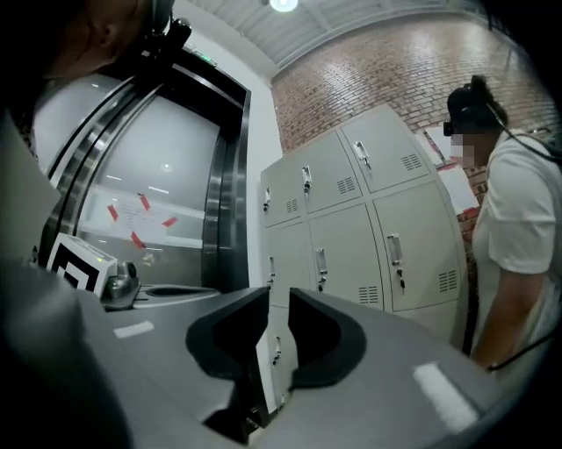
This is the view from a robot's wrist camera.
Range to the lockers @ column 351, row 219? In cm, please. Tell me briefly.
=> Somewhere near 49.7 centimeters.
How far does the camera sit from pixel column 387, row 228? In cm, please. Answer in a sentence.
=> I'd say 40.5 centimeters.
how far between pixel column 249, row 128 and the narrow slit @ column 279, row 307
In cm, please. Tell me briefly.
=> Looks like 142.6 centimeters.
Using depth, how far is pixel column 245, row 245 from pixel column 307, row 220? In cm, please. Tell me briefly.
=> approx 35.6 centimeters
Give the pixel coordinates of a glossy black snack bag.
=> This image doesn't seem to have a glossy black snack bag in it.
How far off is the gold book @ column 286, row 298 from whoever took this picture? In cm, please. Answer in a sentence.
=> I can't tell, because I don't see any gold book.
